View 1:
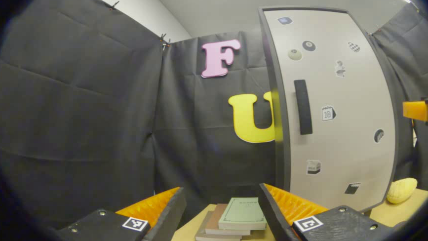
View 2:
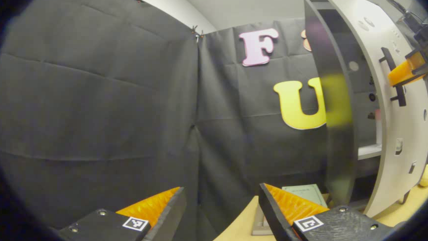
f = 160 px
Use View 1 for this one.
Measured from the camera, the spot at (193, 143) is 37 inches away.
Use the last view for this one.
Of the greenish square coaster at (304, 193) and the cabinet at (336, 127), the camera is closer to the cabinet.
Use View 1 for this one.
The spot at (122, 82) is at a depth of 32 inches.
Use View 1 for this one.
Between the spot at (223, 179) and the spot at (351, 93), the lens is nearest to the spot at (351, 93).
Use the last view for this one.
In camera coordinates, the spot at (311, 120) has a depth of 29 inches.
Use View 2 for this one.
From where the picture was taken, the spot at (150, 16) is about 29 inches away.
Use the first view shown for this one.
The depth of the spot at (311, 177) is 13 inches.
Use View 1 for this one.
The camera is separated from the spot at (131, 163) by 31 inches.
